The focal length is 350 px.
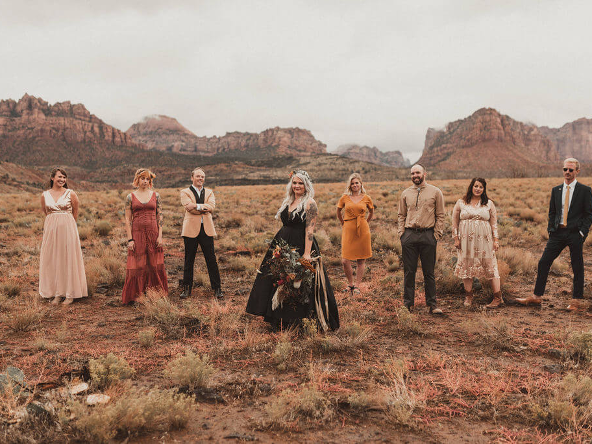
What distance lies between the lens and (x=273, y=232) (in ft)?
42.5

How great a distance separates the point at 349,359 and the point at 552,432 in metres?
2.06

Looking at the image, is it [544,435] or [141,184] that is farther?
[141,184]

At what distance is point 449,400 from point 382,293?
3.77 metres

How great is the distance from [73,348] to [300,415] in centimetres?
326

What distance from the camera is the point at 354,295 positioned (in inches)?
270

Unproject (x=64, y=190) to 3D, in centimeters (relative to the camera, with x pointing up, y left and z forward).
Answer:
(60, 441, 673)

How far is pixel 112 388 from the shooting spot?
324cm

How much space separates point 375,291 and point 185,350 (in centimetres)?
412

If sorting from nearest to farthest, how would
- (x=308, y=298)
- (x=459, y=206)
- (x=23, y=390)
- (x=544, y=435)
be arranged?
1. (x=544, y=435)
2. (x=23, y=390)
3. (x=308, y=298)
4. (x=459, y=206)

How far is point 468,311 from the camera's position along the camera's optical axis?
6.11m

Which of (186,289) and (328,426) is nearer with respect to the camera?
(328,426)

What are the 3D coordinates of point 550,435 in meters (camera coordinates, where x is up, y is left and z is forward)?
(-1.69, -2.01, 2.70)

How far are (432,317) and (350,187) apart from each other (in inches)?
114

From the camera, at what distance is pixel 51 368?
13.0 ft

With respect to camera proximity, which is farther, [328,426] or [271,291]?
[271,291]

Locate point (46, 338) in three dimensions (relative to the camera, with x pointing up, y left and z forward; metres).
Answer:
(-1.60, 3.42, 4.85)

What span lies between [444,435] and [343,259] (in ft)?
14.5

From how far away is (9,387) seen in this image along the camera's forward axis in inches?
120

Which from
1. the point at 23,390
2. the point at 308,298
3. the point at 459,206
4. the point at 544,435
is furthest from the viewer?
the point at 459,206

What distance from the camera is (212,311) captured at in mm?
5635

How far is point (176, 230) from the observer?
540 inches

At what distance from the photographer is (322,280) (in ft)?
16.4
